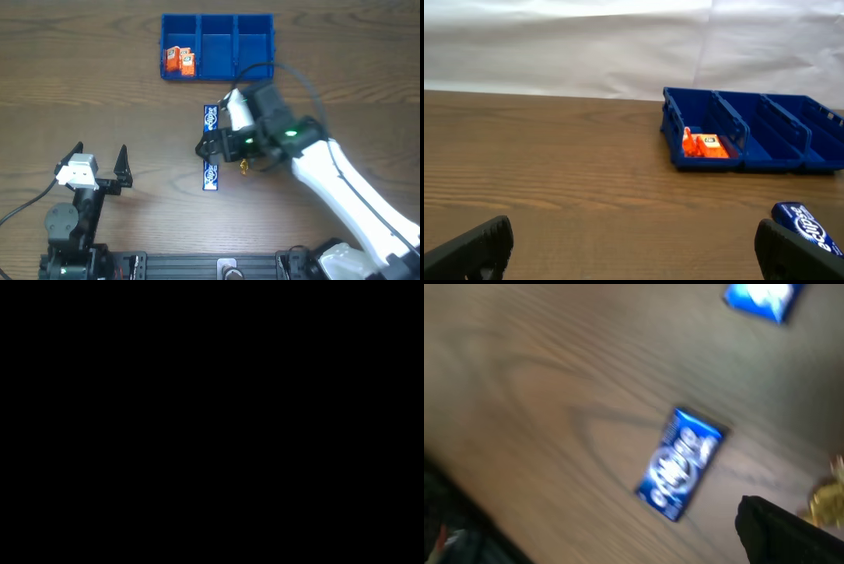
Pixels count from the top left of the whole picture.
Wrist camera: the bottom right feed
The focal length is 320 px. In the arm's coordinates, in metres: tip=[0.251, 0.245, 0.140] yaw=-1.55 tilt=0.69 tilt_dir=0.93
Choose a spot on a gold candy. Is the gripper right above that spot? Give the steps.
Gold candy: pixel (836, 494)
Going straight down, the gripper lands at: (706, 429)
Error right in the image: about 0.074 m
Error up in the image: about -0.031 m
Image right, in the arm's axes = (cos(yaw), sin(yaw)) = (cos(-1.55), sin(-1.55)) = (0.021, -1.000)
Image up, in the arm's axes = (-sin(yaw), cos(yaw)) = (1.000, 0.021)
Move = error right * image right + error up * image up = 0.074 * (0.021, -1.000) + (-0.031) * (1.000, 0.021) = (-0.029, -0.075) m
Goal = tip + move = (0.251, 0.245) + (-0.029, -0.075) = (0.222, 0.170) m
Distance to move = sqrt((-0.029)^2 + (-0.075)^2) = 0.080 m
Lined up (within 0.02 m)? 0.080 >= 0.02, so no
